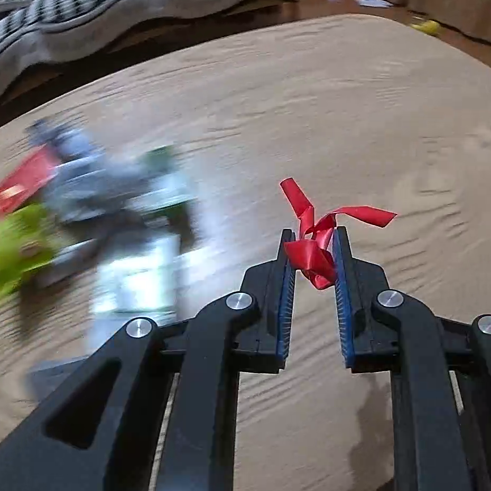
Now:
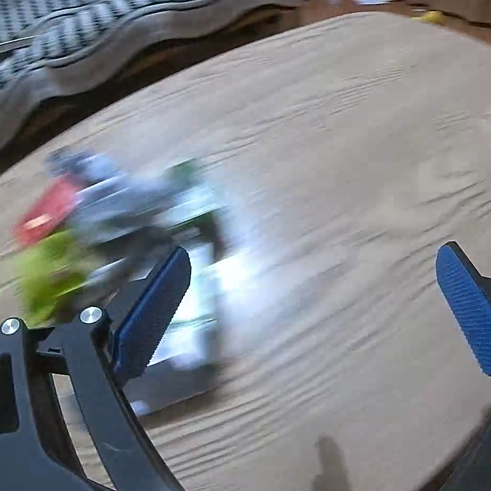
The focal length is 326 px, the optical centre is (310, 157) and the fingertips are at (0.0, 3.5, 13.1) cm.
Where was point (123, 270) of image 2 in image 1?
[91, 251]
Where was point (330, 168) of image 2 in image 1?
[309, 169]
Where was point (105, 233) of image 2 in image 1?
[75, 212]
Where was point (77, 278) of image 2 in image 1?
[45, 254]
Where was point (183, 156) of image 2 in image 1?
[163, 140]
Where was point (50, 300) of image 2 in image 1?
[17, 274]
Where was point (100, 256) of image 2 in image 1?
[69, 235]
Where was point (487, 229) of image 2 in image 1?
[458, 250]
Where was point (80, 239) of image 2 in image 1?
[51, 215]
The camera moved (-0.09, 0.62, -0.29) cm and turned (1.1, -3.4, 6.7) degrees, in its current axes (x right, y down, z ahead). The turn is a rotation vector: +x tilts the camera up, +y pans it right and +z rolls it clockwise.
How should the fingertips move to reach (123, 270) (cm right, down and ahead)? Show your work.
Match in image 1: (91, 251)
Lens distortion: too large to triangulate
Depth by eye ~ 20.8 cm
Right of the camera ~ -14.2 cm
Down from the camera ~ 8.6 cm
Offset = (right, down, depth) - fingertips = (-14.2, 8.6, 20.8) - (0.0, 3.5, 13.1) = (-14.2, 5.1, 7.7) cm
Between the fingers? no
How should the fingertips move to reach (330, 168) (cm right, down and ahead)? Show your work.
Match in image 1: (309, 169)
Lens distortion: small
Without the rotation = (309, 169) rotated by (-1.1, 3.4, -6.7) degrees = (330, 174)
Parallax in y = 174 - 168 = 6 px, too small to triangulate
Depth by eye ~ 29.3 cm
Right of the camera = (x - centre x) * depth / focal length = (330 - 310) * 29.3 / 326 = 1.8 cm
Down from the camera = (y - centre y) * depth / focal length = (168 - 157) * 29.3 / 326 = 1.0 cm
Offset = (right, down, depth) - fingertips = (1.8, 1.0, 29.3) - (0.0, 3.5, 13.1) = (1.8, -2.5, 16.2) cm
Between the fingers? no
